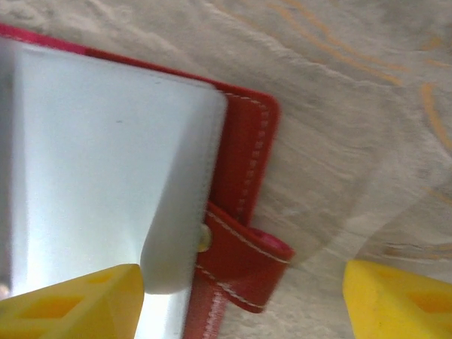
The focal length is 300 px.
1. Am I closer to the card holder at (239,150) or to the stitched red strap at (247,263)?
the stitched red strap
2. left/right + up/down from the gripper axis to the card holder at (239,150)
left: 1 mm; up: 38 mm
